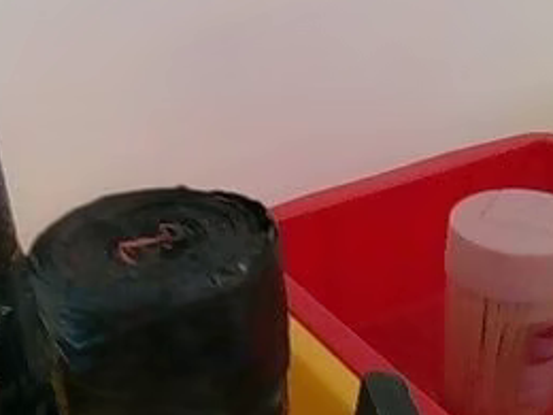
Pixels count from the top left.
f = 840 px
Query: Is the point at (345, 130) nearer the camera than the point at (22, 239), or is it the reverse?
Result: In the comparison between the point at (345, 130) and the point at (22, 239), the closer to the camera is the point at (22, 239).
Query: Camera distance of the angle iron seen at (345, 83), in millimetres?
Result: I don't see any angle iron in this image.
